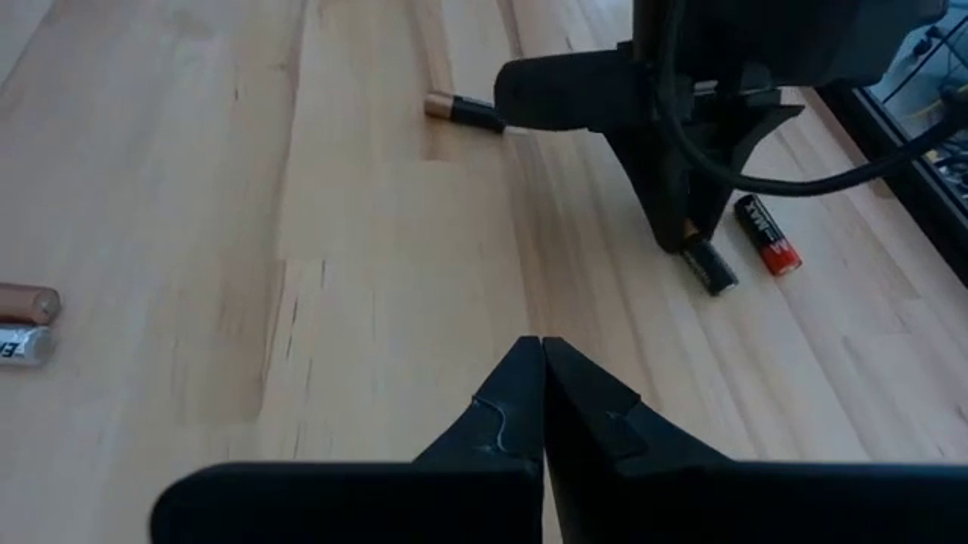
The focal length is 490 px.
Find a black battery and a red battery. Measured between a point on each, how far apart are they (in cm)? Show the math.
Black battery: pixel (707, 268), depth ~ 25.0 cm
Red battery: pixel (764, 234), depth ~ 26.9 cm
Gap across the image ~ 4.4 cm
Depth gap = 26.9 - 25.0 = 1.9 cm
Distance = sqrt(gap across the image**2 + depth gap**2) = sqrt(4.4**2 + 1.9**2) = 4.8 cm
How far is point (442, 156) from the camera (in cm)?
27.1
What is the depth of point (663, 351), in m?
0.227
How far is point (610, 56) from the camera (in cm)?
20.2
